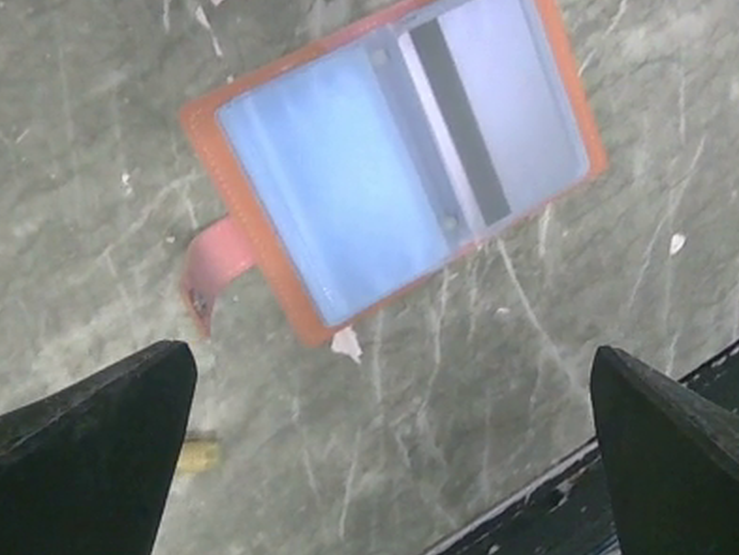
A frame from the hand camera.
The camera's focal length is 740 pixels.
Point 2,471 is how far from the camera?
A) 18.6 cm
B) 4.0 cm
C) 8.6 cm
C
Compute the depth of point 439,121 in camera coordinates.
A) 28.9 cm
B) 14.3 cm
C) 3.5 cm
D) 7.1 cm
A
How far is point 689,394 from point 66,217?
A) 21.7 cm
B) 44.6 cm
A
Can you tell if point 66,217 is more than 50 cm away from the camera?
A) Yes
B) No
B
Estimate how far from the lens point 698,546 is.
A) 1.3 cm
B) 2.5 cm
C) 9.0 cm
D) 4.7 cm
C
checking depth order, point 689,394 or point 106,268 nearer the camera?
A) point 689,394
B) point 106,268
A
